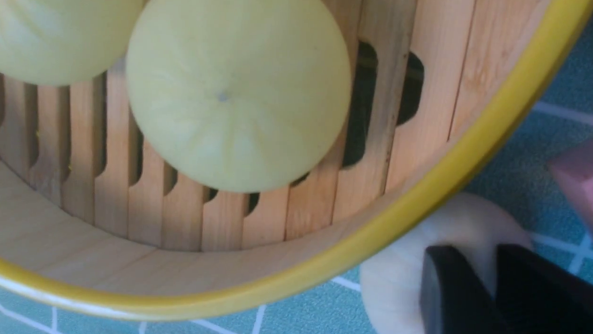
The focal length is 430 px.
[request] What depth does the camera see the spot at pixel column 84, row 181 at?
[reply] The spot at pixel column 84, row 181 sits about 152 millimetres away.
[request] What depth does the camera see the spot at pixel column 248, row 41 at?
[reply] The spot at pixel column 248, row 41 sits about 93 millimetres away.
[request] What depth does the camera see the spot at pixel column 301, row 49 at?
[reply] The spot at pixel column 301, row 49 sits about 96 millimetres away.
[request] What depth does the camera see the spot at pixel column 558, row 47 at?
[reply] The spot at pixel column 558, row 47 sits about 75 millimetres away.
